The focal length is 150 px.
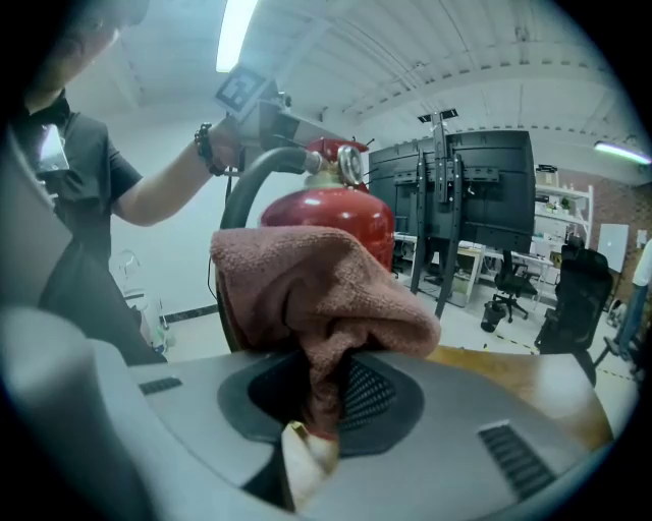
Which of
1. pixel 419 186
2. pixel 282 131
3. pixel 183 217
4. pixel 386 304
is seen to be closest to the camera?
pixel 386 304

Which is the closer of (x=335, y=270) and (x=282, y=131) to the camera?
(x=335, y=270)

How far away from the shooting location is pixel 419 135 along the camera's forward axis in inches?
99.04

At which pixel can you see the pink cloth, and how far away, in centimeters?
(316, 285), 8.8 centimeters

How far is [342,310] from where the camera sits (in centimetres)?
8.4

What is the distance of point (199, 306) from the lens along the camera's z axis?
1.701 metres

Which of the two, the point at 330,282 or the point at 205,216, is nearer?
the point at 330,282

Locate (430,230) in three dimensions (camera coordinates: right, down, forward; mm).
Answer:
(696, -186, 884)

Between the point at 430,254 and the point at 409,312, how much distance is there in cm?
232.7

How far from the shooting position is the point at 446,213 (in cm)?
77.1

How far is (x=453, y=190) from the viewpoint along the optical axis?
690 millimetres

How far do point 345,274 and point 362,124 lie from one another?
11.396ft

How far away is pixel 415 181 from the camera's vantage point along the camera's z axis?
33.76 inches

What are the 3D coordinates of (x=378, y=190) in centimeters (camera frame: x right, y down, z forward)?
(46.0, -57.9, 120.5)

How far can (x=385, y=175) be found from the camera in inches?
43.51

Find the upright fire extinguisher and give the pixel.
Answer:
[331, 216]

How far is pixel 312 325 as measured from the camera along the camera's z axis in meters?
0.090

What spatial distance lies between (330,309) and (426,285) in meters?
1.221

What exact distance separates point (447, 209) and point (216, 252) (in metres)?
1.100
